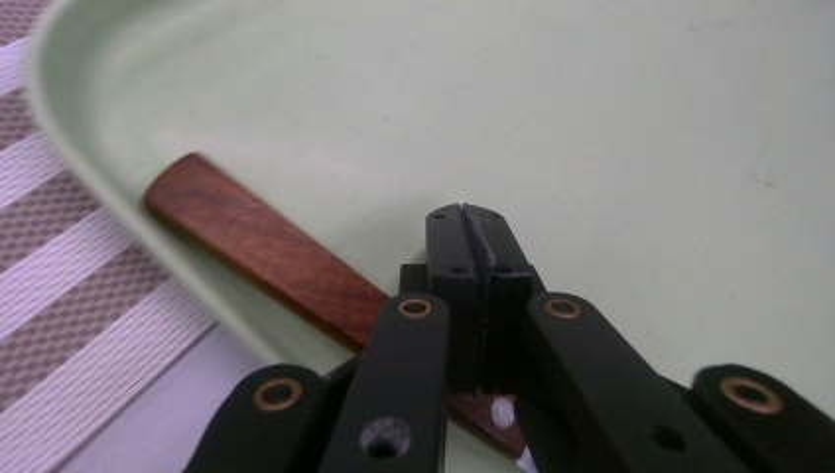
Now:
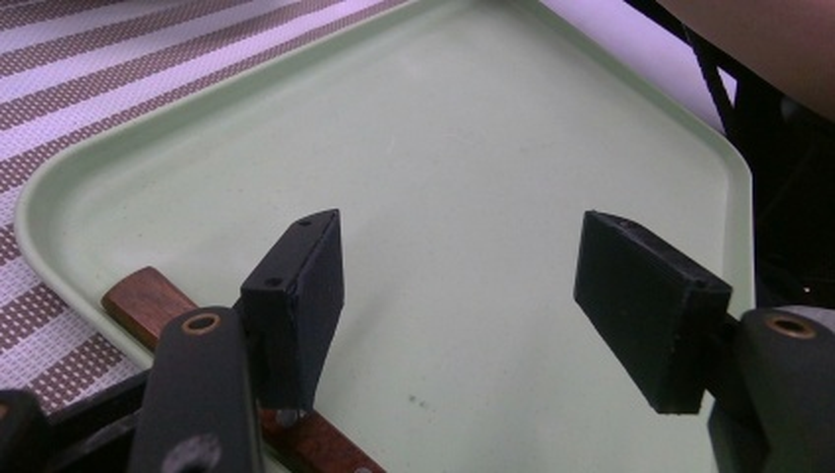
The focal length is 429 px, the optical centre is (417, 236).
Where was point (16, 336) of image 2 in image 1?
[43, 233]
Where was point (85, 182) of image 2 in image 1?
[120, 31]
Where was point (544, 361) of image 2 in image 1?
[705, 322]
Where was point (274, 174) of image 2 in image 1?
[365, 38]
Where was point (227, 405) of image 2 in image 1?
on the gripper
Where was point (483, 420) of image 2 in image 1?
hidden
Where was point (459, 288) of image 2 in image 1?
[601, 215]
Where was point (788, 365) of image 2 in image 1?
on the gripper
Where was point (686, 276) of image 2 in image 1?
on the gripper
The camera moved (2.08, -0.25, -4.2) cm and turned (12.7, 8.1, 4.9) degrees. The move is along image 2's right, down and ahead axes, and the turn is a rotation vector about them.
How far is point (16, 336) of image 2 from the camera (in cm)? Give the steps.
Match in image 1: (43, 233)
Lens distortion: small
With the camera's turn undone = (43, 233) rotated by (-12.7, -8.1, -4.9) degrees = (-91, 378)
Shift in x = -91 - 16 = -107 px
Pixels from centre = -91 - 417 = -508 px
Depth = (focal length × move right - pixels from centre × move ahead) / shift = (429 × 2.08 - (-508) × (-4.2)) / (-107) = (892.32 - 2133.6) / (-107) = -1241.28 / (-107) = 11.6 cm
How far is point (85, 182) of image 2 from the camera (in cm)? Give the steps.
Match in image 1: (120, 31)
Lens distortion: small
With the camera's turn undone = (120, 31) rotated by (-12.7, -8.1, -4.9) degrees = (34, 151)
Shift in x = 34 - 85 = -51 px
Pixels from centre = 34 - 417 = -383 px
Depth = (focal length × move right - pixels from centre × move ahead) / shift = (429 × 2.08 - (-383) × (-4.2)) / (-51) = (892.32 - 1608.6) / (-51) = -716.28 / (-51) = 14.0 cm
